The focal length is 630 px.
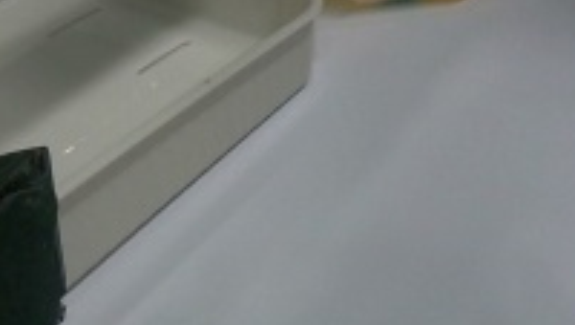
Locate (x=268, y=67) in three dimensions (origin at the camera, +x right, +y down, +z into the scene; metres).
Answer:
(-0.007, -0.038, 0.248)

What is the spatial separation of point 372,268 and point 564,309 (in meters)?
0.061

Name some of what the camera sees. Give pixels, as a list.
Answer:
- tray [173, 96]

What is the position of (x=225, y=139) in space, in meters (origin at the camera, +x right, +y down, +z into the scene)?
(-0.024, -0.009, 0.243)

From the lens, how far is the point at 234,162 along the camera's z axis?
9.69 inches

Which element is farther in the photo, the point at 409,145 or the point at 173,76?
the point at 173,76

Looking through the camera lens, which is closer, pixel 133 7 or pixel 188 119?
pixel 188 119

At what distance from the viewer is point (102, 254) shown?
210 millimetres

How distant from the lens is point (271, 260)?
0.210m

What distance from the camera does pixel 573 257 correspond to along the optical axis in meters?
0.206

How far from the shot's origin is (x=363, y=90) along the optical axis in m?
0.279

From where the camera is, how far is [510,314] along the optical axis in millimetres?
190

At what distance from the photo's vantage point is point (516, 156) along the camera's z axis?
0.244 meters

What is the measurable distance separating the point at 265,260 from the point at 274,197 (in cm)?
2.9

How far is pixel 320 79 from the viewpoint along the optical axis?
286 mm

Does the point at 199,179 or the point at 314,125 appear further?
the point at 314,125

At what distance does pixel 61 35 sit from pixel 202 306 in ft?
0.598

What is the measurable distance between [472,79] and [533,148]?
1.97 inches
